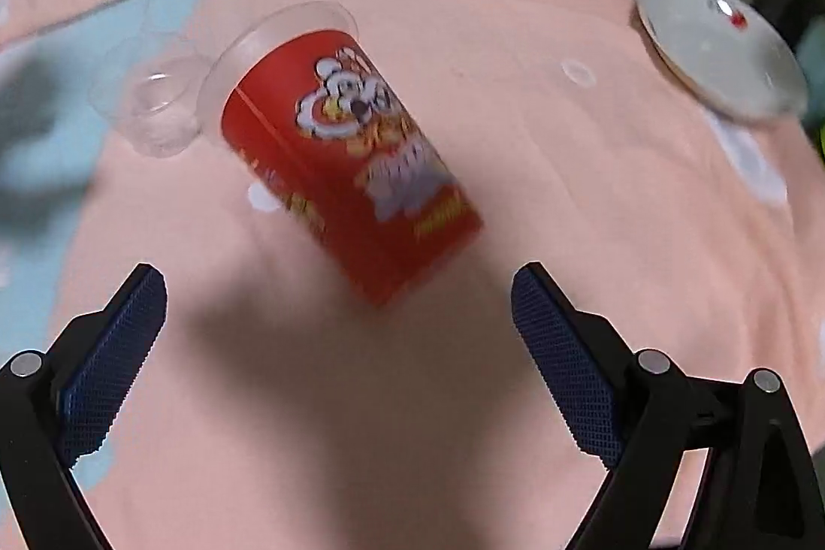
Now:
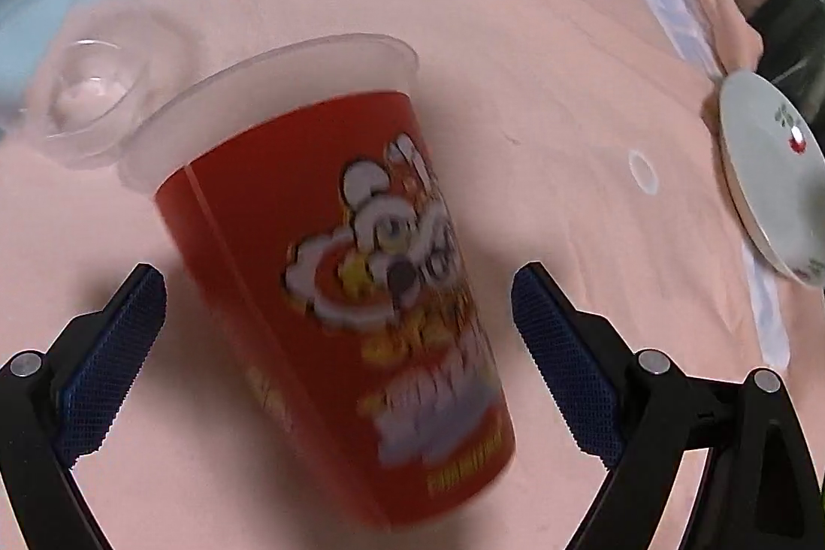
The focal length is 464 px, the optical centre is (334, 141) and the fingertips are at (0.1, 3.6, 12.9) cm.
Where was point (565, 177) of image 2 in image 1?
[514, 92]
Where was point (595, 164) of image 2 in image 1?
[536, 77]
